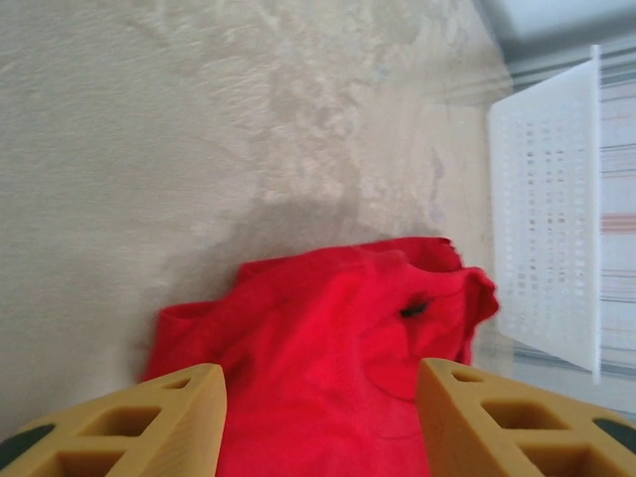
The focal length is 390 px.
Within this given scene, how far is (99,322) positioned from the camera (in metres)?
0.097

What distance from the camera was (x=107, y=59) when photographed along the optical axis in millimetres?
98

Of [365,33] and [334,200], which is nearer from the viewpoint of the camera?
[334,200]

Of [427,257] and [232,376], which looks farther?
[427,257]

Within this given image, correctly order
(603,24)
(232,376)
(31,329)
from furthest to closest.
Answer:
(603,24)
(232,376)
(31,329)

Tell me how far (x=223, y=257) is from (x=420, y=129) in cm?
20.3

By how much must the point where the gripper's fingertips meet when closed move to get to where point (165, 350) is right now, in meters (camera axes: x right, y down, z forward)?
(-0.043, -0.002, 0.015)

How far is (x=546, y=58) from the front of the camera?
64.7 cm

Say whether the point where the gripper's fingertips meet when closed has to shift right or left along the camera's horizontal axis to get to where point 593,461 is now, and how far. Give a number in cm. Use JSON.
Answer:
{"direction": "right", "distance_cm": 4.0}

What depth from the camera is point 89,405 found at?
0.235 ft

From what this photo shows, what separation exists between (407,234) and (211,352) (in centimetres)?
17.5

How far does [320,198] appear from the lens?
0.175 metres

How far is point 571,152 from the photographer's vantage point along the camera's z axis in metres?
0.373

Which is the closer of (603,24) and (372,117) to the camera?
(372,117)

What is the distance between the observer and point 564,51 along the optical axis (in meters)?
0.632

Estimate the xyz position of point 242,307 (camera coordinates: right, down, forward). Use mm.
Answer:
(-23, 23, 123)

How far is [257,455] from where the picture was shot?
13.2 cm

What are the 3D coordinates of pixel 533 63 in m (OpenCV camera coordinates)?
(0.377, -0.297, 0.659)

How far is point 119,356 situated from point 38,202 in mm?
43

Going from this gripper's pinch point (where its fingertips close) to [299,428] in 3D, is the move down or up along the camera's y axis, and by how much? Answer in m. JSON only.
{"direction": "down", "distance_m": 0.038}

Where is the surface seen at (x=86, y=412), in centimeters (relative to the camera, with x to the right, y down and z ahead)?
(-4.1, 3.2, 6.9)

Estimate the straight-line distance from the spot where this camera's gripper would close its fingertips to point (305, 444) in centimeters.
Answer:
7.2

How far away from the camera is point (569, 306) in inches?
15.50

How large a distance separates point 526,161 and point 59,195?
0.438 m

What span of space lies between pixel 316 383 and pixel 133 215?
3.56 inches

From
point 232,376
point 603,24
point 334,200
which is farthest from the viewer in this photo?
point 603,24

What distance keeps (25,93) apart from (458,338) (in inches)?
10.02
